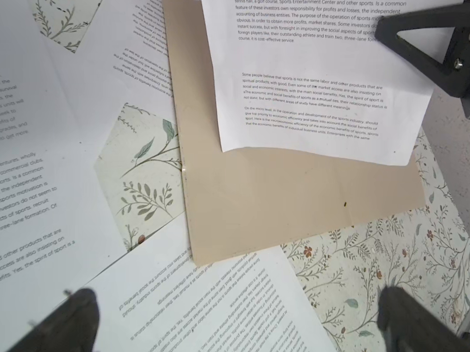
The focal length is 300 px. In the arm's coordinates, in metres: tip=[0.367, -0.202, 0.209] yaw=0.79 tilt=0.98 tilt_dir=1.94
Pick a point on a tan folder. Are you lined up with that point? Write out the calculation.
Tan folder: pixel (264, 198)
Where the gripper would land if lowered vertically: (116, 283)
Error right in the image ~ 0.157 m
Error up in the image ~ 0.084 m
Image right, in the arm's axes = (cos(yaw), sin(yaw)) = (cos(0.79), sin(0.79)) = (0.704, 0.710)
Image up, in the arm's axes = (-sin(yaw), cos(yaw)) = (-0.710, 0.704)
Move = error right * image right + error up * image up = 0.157 * (0.704, 0.710) + 0.084 * (-0.710, 0.704) = (0.051, 0.171) m
Target = tip + move = (0.367, -0.202) + (0.051, 0.171) = (0.418, -0.031) m
Length of the move = sqrt(0.051**2 + 0.171**2) = 0.178 m
Lined up (within 0.02 m)? 0.178 >= 0.02, so no
